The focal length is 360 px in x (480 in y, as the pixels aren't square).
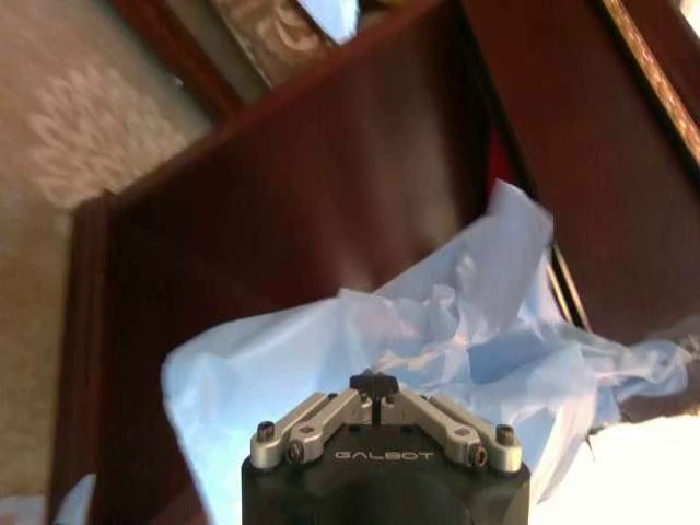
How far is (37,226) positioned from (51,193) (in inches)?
2.14

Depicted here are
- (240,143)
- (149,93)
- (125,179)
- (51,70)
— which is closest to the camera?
(240,143)

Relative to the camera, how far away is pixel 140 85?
2.613 feet

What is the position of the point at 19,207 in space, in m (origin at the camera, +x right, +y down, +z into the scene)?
(-0.483, -0.063, 0.506)

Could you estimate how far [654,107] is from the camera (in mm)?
365

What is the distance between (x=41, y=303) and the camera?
49.9 cm

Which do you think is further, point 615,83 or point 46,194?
point 46,194

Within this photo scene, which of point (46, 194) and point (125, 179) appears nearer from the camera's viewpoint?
point (46, 194)

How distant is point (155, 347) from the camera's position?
20.44 inches

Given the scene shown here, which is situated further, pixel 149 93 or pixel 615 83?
pixel 149 93

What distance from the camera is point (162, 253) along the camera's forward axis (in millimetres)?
565

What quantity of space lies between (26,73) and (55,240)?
0.698 ft

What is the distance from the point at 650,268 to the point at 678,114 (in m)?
0.12

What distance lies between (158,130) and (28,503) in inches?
23.39

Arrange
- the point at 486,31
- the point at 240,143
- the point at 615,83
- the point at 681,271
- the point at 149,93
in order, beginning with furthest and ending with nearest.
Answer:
the point at 149,93 → the point at 240,143 → the point at 486,31 → the point at 615,83 → the point at 681,271

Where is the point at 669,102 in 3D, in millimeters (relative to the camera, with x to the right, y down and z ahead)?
(313, -123, 354)

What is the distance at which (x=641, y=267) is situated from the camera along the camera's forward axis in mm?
339

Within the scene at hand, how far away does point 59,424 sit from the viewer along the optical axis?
0.47 meters

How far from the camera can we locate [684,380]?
0.31 m

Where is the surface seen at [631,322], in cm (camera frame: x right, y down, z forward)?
(25.8, 3.9, 33.0)

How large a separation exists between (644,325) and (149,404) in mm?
589

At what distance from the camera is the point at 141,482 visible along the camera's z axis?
0.46m

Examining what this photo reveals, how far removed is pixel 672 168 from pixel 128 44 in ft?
3.21
